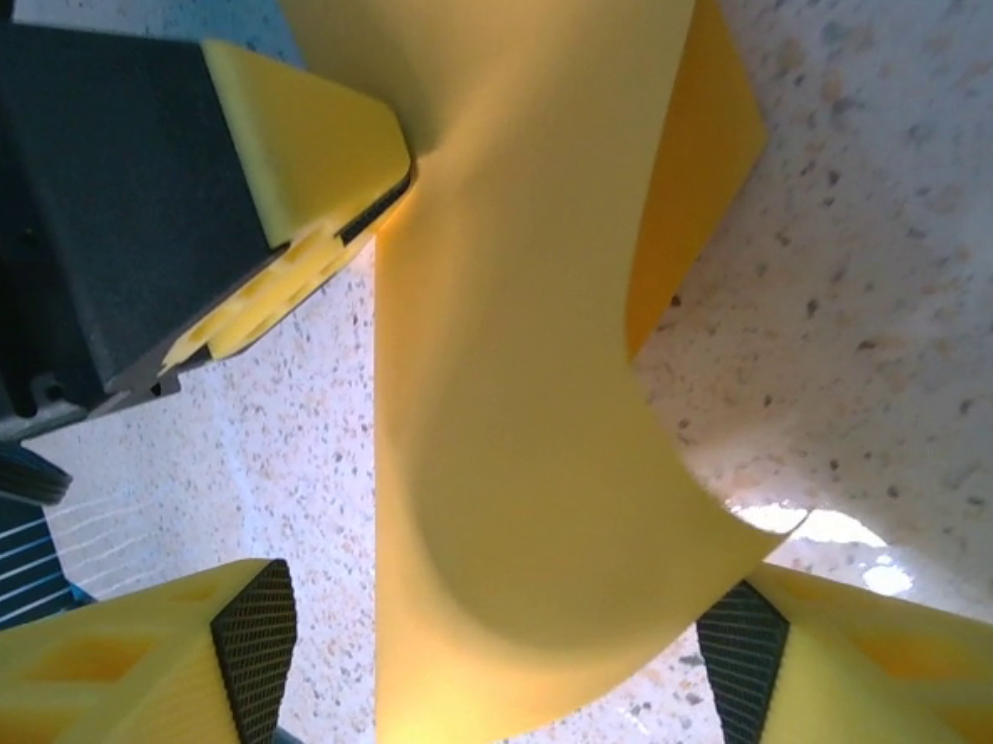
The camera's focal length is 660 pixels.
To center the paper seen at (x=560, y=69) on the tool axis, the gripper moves 1 centimeter right and 7 centimeters up.
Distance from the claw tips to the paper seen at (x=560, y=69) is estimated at 9 centimeters.
